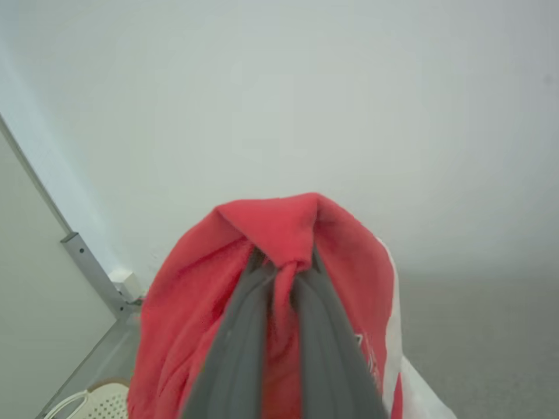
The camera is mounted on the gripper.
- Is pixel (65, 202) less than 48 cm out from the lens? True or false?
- False.
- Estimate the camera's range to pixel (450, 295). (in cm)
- 36.2 cm.
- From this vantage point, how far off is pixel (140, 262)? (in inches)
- 32.8 in.
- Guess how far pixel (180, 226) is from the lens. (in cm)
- 70.0 cm.
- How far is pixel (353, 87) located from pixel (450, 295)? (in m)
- 0.328 m.
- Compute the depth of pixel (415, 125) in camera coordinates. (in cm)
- 42.8 cm.
